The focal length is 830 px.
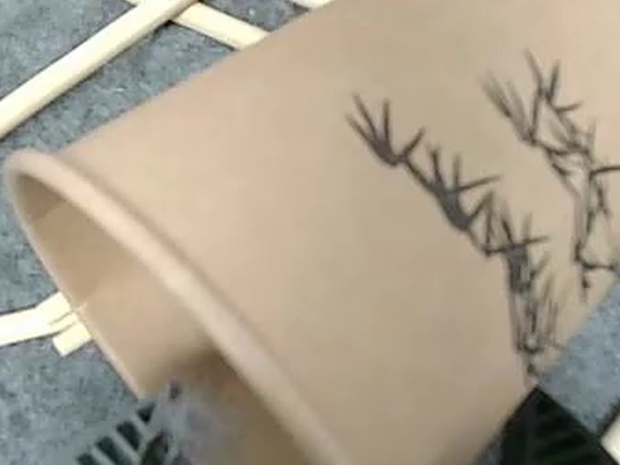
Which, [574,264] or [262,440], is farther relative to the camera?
[262,440]

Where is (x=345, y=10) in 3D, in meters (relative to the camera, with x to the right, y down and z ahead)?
(0.004, -0.027, 0.105)

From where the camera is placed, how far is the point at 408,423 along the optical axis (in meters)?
0.085

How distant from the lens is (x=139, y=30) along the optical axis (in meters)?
0.169

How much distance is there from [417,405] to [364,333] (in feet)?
0.034

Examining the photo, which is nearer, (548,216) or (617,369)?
(548,216)

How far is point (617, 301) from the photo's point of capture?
17.1cm

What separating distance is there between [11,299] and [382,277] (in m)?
0.095

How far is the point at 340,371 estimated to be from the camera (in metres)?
0.080

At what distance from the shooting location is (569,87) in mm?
104

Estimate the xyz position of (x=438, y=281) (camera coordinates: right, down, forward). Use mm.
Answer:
(13, 5, 88)

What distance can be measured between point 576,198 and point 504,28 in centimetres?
2.2

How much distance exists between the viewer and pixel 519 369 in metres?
0.098

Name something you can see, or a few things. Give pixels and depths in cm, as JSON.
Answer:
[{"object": "cup", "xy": [395, 200], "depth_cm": 8.8}]

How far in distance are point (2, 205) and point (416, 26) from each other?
3.75 inches

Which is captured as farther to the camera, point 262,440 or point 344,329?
point 262,440

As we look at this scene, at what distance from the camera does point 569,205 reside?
0.330ft

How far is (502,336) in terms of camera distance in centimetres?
9.4
